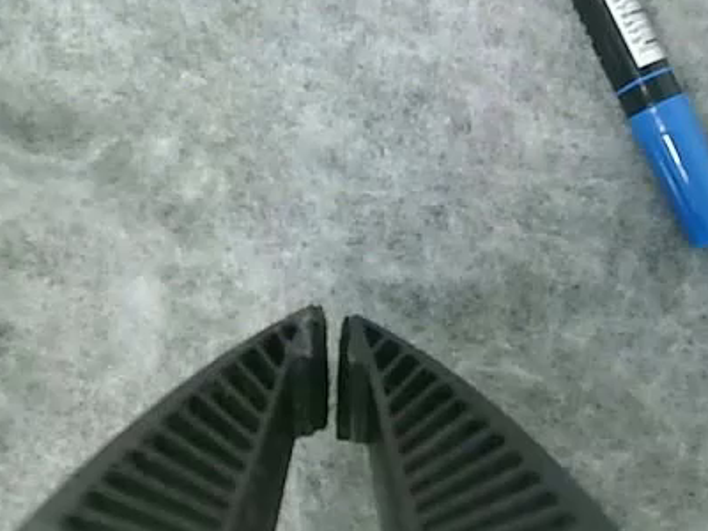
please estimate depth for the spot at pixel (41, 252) Depth: 14.5cm.
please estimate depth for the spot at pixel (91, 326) Depth: 14.5cm.
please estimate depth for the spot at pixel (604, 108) Depth: 14.9cm.
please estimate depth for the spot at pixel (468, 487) Depth: 9.5cm.
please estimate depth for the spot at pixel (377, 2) Depth: 15.0cm.
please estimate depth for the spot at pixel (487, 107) Depth: 14.9cm.
